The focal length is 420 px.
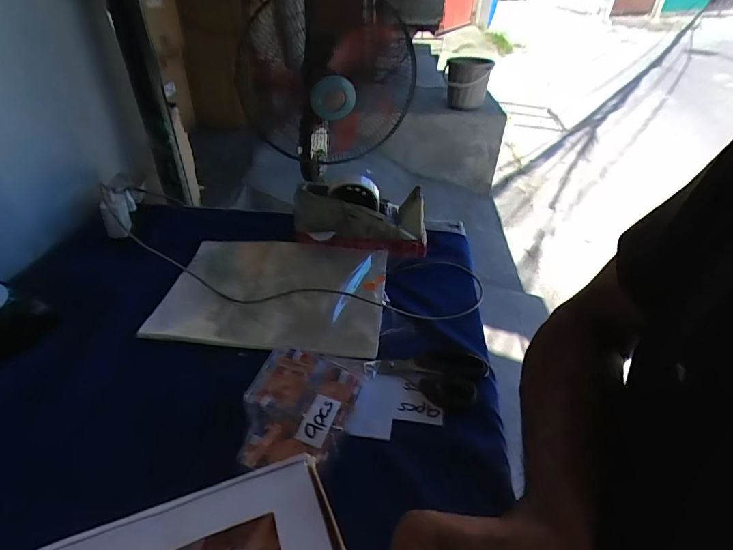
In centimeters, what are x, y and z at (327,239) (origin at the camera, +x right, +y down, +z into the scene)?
(-5.9, -5.5, 64.1)

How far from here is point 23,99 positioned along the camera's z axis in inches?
24.33

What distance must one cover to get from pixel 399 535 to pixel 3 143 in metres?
0.714

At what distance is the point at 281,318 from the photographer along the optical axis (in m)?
0.555

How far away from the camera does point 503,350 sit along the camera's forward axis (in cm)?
171.0

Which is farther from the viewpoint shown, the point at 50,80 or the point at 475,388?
the point at 50,80

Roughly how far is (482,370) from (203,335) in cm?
34.5

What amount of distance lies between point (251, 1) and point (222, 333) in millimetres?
2013

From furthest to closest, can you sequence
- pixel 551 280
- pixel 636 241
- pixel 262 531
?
pixel 551 280 → pixel 636 241 → pixel 262 531

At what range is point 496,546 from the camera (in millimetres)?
212

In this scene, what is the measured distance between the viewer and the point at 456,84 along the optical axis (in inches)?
87.24

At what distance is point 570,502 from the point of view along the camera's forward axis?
0.244m

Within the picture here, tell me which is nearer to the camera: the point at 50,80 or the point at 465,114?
the point at 50,80

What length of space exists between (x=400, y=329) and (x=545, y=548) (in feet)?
1.088

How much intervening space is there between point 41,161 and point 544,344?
746mm

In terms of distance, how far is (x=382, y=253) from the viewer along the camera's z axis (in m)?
0.637

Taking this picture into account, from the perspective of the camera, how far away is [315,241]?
645 mm

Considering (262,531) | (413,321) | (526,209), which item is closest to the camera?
(262,531)

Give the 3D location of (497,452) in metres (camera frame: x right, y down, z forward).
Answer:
(0.131, 0.178, 0.419)

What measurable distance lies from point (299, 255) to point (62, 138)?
0.434 metres

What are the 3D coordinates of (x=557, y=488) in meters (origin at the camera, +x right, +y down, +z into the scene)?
(0.115, 0.128, 0.252)

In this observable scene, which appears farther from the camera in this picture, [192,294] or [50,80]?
[50,80]

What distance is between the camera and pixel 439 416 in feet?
1.497
